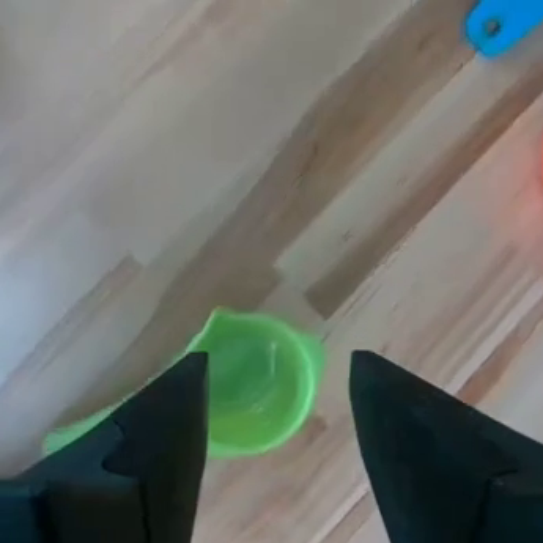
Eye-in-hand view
How far are the gripper fingertips from the green plastic cup at (x=265, y=359) (mm)?
Answer:
My estimate: 145 millimetres.
